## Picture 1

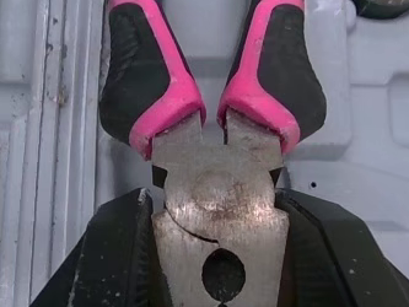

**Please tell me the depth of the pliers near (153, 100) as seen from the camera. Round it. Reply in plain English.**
Its depth is about 4 inches.

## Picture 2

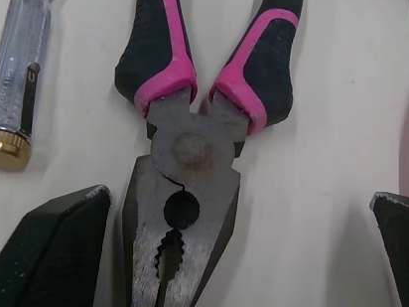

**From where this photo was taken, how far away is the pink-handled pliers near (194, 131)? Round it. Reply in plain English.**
That's 4 inches.

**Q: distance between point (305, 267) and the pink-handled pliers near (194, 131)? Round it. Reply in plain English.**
They're about 2 inches apart.

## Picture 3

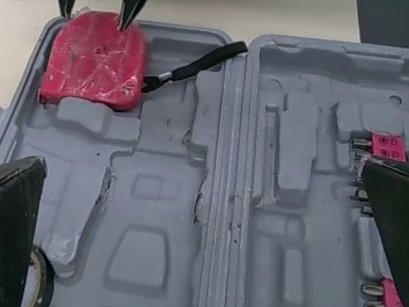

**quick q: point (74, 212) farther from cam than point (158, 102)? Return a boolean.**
False

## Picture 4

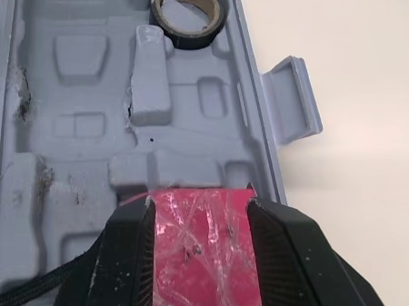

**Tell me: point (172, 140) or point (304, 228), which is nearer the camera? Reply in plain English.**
Point (304, 228), it seems.

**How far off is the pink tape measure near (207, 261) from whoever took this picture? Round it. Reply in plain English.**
Looks like 5 inches.

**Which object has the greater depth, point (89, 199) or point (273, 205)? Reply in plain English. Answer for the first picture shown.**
I'd go with point (89, 199).

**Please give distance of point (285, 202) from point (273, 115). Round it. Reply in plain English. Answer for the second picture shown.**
My estimate is 1 inch.

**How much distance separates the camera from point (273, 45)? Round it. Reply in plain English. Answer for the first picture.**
Around 4 inches.

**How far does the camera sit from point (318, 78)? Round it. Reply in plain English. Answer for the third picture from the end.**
I'd say 5 inches.

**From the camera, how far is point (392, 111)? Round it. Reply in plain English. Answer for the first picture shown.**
It's roughly 6 inches from the lens.

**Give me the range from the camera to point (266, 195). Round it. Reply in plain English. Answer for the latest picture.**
Close to 6 inches.

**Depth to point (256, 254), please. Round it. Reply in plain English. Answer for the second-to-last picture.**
9 inches, roughly.

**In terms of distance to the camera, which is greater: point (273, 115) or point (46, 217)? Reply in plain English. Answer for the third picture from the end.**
The more distant is point (273, 115).

